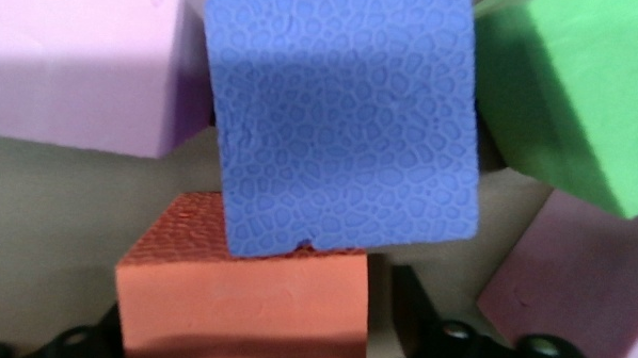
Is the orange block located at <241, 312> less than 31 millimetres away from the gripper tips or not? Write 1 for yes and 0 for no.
0
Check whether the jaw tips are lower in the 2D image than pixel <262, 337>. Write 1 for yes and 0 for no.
0.
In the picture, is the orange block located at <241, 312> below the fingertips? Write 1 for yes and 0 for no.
1.
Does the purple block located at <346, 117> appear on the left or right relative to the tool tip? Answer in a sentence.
From the hand's current position, the purple block located at <346, 117> is to the right.
